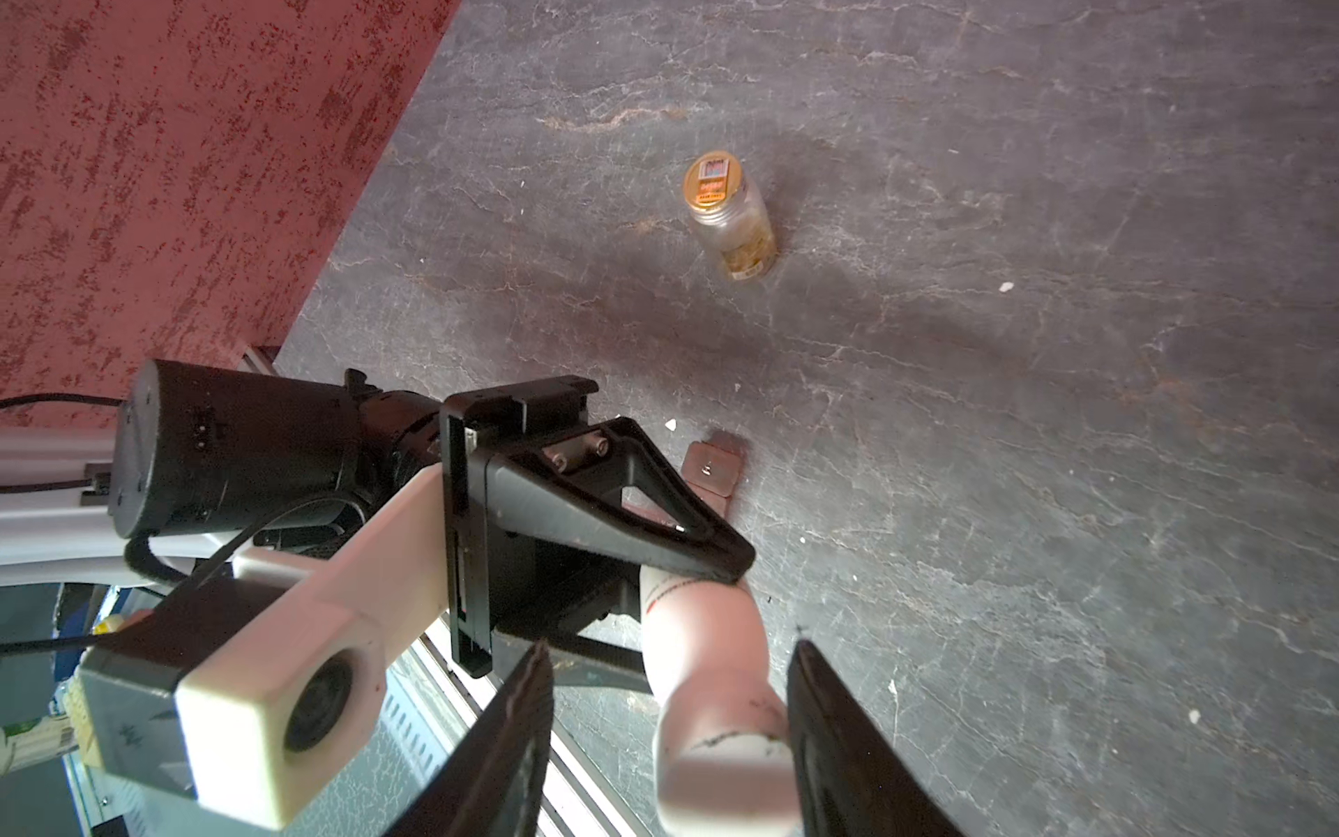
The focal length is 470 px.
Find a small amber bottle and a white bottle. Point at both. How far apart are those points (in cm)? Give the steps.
Small amber bottle: pixel (722, 199), depth ≈ 28.2 cm
White bottle: pixel (722, 751), depth ≈ 8.9 cm
Gap across the image ≈ 17.9 cm
Depth gap = 28.2 - 8.9 = 19.3 cm
Distance = sqrt(gap across the image^2 + depth gap^2) = sqrt(17.9^2 + 19.3^2) = 26.3 cm
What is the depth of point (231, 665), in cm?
9.4
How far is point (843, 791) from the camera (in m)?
0.07
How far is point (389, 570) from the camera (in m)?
0.14
